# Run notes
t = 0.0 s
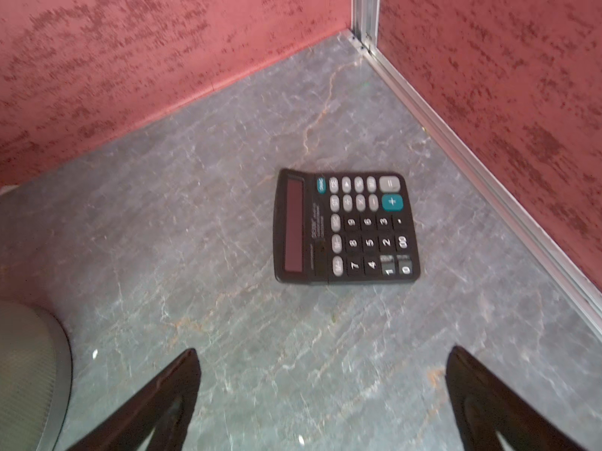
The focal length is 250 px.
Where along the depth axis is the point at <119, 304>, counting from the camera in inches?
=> about 12.0 inches
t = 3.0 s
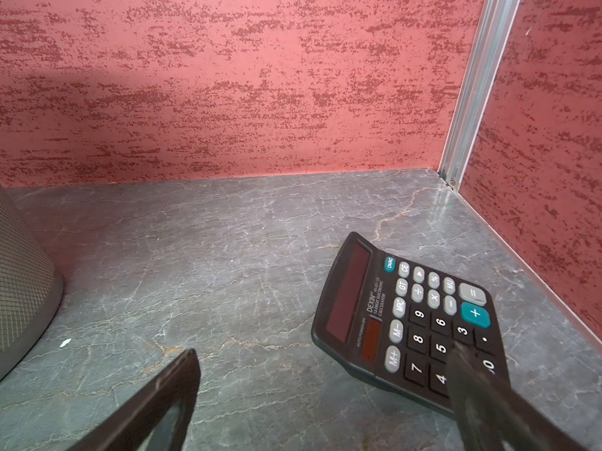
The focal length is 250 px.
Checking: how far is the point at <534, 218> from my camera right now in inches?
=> about 12.3 inches
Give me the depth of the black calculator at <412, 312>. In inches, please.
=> about 8.1 inches
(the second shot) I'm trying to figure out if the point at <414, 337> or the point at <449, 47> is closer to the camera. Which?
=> the point at <414, 337>
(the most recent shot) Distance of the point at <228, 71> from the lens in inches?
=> about 15.2 inches
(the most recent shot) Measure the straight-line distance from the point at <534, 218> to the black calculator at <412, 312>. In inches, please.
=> about 10.0 inches
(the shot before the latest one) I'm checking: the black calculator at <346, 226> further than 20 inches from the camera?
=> no
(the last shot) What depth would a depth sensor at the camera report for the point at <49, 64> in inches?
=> about 15.1 inches
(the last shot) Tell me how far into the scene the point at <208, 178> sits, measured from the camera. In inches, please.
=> about 19.3 inches
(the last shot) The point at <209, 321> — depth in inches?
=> about 9.5 inches
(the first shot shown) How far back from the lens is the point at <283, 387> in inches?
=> about 9.5 inches
